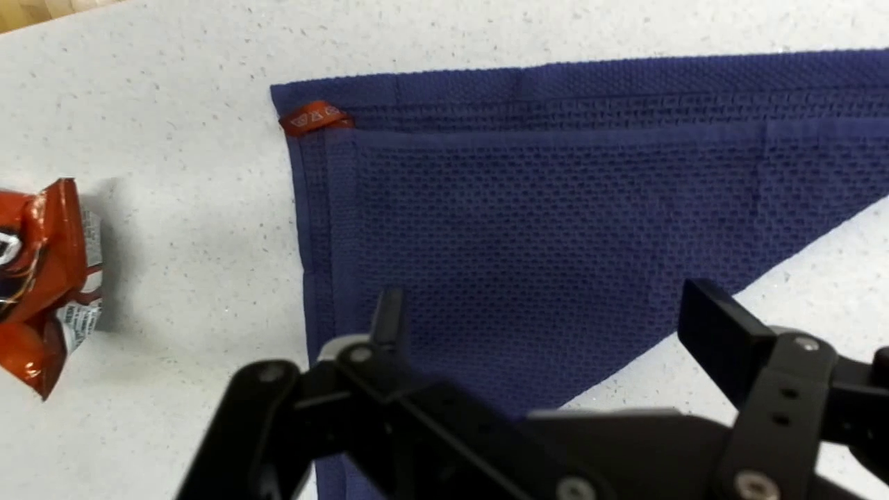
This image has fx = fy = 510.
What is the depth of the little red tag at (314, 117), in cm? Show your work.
True size ≈ 3.4 cm
Edges: (280, 124), (344, 112)
Apparent size = √((344 - 280)² + (124 - 112)²) = 65 px
Distance = focal length · true size / apparent size = 510 · 3.4 / 65 = 26.7 cm
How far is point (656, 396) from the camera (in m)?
0.312
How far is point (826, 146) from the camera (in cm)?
24.3
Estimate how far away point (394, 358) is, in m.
0.111
